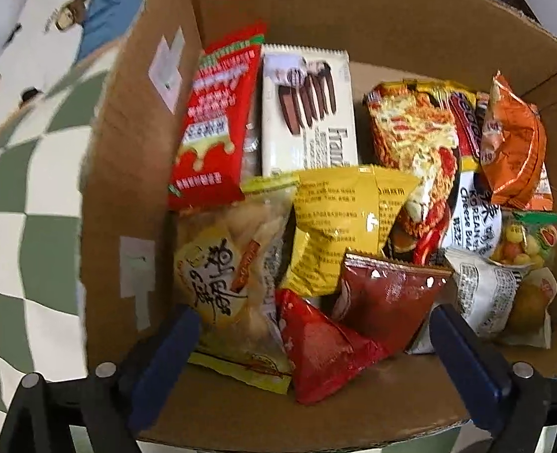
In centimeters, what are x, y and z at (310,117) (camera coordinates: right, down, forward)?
(1.8, -6.4, 17.4)

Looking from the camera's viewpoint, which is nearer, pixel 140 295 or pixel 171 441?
pixel 171 441

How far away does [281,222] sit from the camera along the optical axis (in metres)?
0.159

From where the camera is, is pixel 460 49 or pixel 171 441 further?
pixel 460 49

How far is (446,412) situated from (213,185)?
0.160 meters

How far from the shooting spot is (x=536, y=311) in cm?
14.1

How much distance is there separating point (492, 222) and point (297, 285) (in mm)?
139

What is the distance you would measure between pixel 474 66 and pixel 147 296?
0.279m

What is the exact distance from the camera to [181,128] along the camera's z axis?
7.24 inches

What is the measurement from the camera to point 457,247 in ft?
0.551

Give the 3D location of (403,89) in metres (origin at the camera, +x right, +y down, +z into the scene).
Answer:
(0.083, -0.092, 0.181)

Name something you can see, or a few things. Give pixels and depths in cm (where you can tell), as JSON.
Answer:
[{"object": "bear-print pillow", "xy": [47, 16]}, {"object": "open cardboard box", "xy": [311, 11], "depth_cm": 16.3}, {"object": "red triangular packet", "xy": [325, 354], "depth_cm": 13.9}]

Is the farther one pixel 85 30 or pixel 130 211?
pixel 85 30

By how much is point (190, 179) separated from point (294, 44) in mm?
123

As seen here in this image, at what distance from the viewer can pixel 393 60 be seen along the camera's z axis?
19.9 cm

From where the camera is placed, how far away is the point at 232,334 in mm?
144

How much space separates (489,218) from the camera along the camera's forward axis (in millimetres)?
172

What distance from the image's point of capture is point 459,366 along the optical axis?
77 mm
